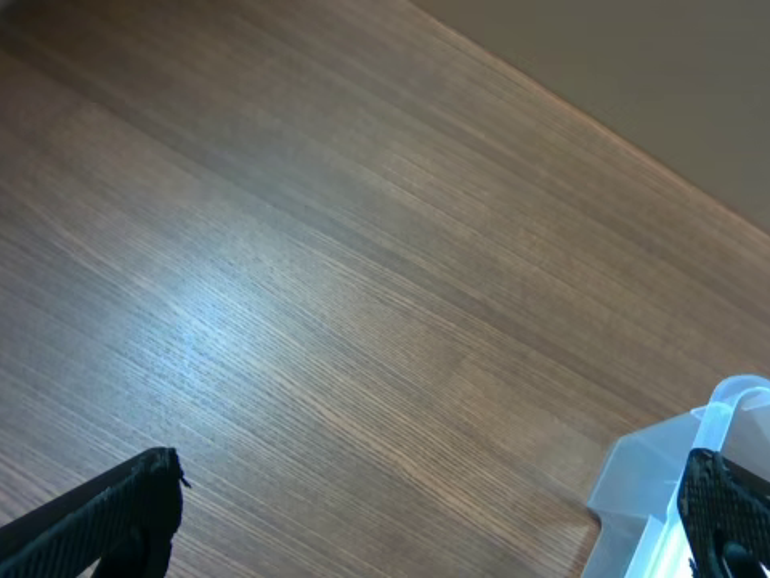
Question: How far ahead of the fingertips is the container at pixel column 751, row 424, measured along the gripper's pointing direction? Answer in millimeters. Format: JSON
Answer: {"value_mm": 171}

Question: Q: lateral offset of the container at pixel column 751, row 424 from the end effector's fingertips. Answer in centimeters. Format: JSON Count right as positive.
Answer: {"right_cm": 19}

